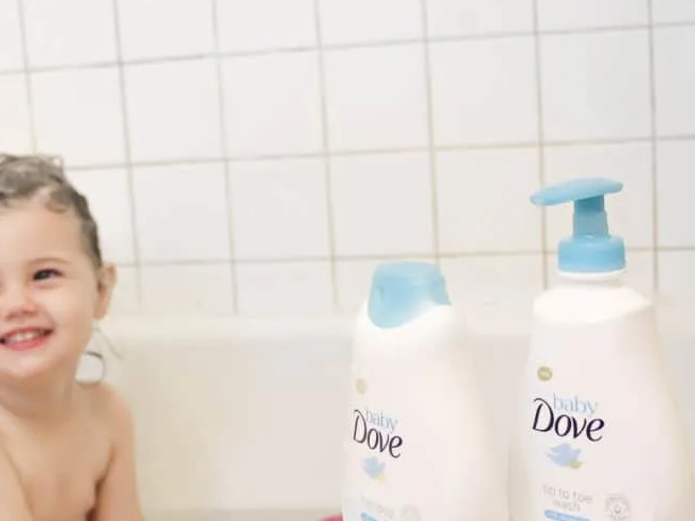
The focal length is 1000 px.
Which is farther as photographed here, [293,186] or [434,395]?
[293,186]

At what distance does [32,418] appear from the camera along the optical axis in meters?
1.07

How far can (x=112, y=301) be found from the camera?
1.37 meters

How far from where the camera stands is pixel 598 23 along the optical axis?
1271 millimetres

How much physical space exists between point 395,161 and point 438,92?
0.33 ft

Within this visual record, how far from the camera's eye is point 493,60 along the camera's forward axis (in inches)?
50.7

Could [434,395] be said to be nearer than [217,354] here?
Yes

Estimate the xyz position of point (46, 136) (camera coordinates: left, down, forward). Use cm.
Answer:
(41, -17, 136)

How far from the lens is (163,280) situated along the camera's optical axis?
1.36m

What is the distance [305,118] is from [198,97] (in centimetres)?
15

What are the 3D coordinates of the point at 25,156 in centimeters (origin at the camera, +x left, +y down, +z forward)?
(41, -13, 127)

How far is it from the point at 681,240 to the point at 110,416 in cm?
74

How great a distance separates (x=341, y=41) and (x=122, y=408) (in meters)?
0.54

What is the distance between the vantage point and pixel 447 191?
132 centimetres

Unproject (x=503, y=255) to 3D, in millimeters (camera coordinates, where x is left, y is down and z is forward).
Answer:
(-202, -6, 1323)

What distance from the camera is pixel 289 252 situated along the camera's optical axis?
1.35m

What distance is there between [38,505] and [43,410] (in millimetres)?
103

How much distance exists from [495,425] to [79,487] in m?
0.50

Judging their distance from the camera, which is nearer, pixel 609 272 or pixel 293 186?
pixel 609 272

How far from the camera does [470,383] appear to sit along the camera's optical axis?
0.59 meters

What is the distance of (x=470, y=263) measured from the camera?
1329 mm
